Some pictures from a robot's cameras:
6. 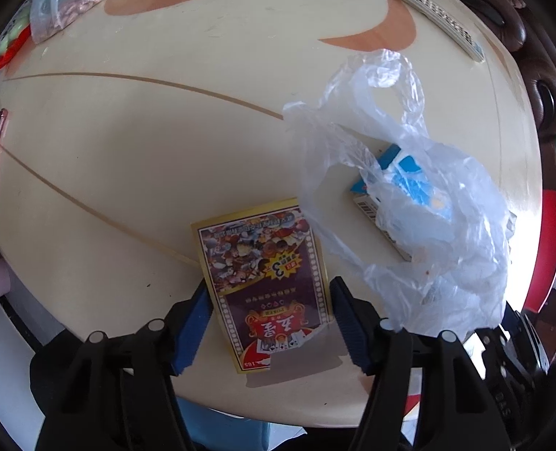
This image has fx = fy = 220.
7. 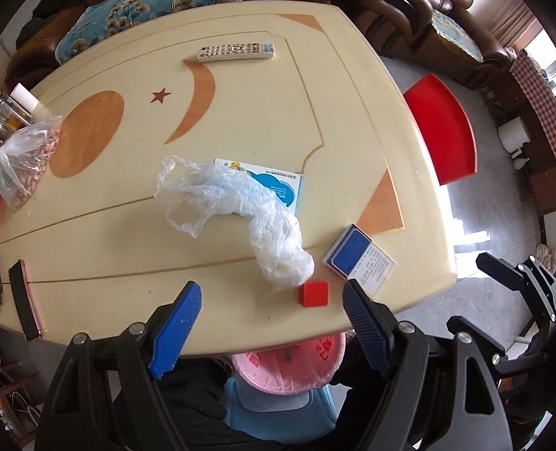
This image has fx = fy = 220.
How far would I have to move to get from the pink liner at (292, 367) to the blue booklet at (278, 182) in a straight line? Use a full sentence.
The estimated distance from the blue booklet at (278, 182) to the pink liner at (292, 367) is 513 millimeters.
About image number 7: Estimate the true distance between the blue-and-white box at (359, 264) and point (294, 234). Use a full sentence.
The blue-and-white box at (359, 264) and point (294, 234) are 93 millimeters apart.
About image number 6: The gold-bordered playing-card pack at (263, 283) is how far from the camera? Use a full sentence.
The photo places the gold-bordered playing-card pack at (263, 283) at a depth of 103 millimeters.
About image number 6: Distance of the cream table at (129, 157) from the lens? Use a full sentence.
The cream table at (129, 157) lies at roughly 114 millimeters from the camera.
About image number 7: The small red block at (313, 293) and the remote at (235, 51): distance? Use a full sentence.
The straight-line distance between the small red block at (313, 293) and the remote at (235, 51) is 405 millimeters.
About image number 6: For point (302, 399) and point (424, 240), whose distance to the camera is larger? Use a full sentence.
From the camera's viewpoint, the farther of point (302, 399) and point (424, 240) is point (302, 399).
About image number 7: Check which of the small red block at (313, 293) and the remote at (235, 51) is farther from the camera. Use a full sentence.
Of the small red block at (313, 293) and the remote at (235, 51), the more distant from the viewpoint is the remote.
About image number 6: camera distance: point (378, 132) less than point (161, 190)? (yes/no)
yes
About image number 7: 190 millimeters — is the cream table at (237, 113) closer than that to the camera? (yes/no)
no
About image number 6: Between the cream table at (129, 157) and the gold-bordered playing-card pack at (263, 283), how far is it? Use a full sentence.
The vector from the gold-bordered playing-card pack at (263, 283) to the cream table at (129, 157) has a length of 113 millimeters.
